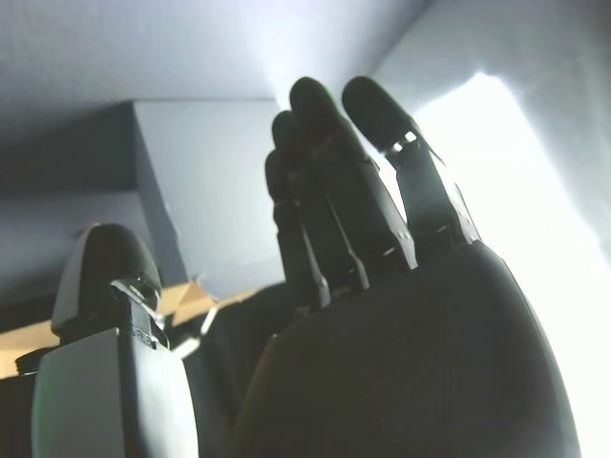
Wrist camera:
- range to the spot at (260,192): 31 centimeters
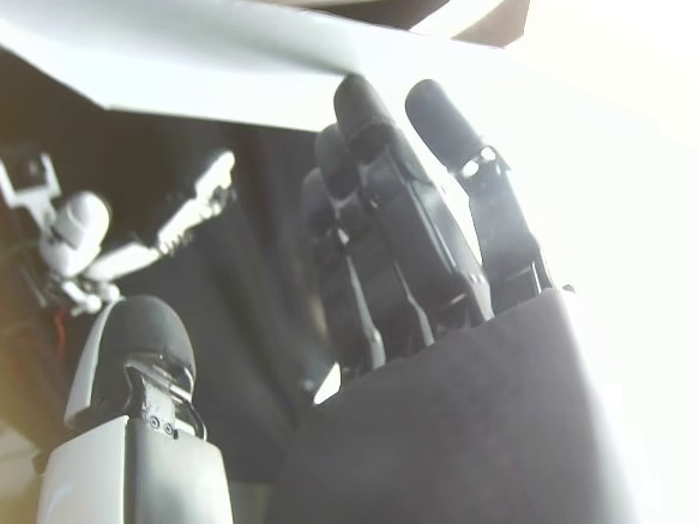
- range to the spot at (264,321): 89 centimeters
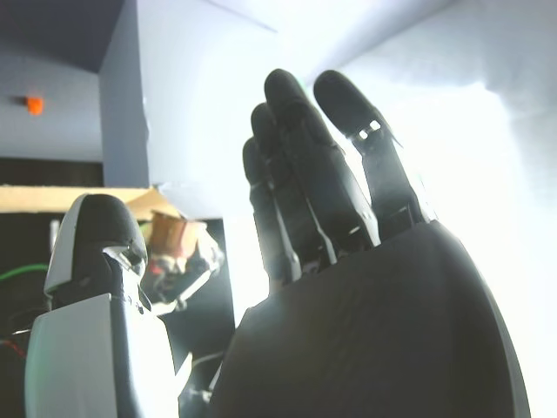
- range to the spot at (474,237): 27 centimeters
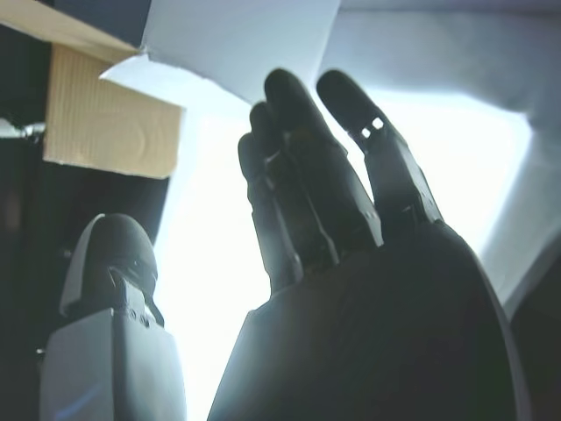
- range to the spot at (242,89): 20 centimeters
